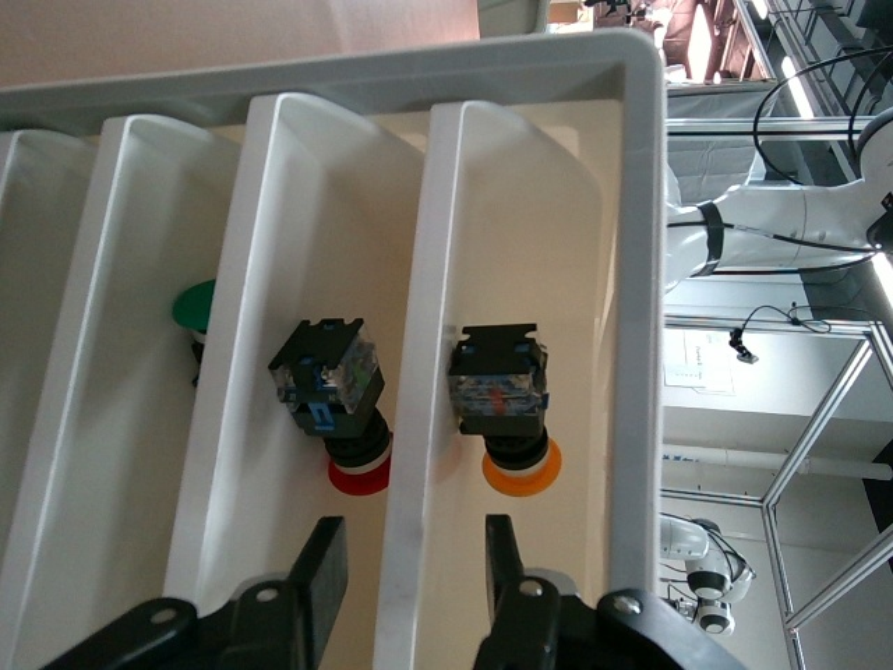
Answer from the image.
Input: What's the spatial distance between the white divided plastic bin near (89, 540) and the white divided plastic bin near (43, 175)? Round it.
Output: 16 centimeters
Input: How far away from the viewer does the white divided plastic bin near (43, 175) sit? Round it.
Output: 24 centimeters
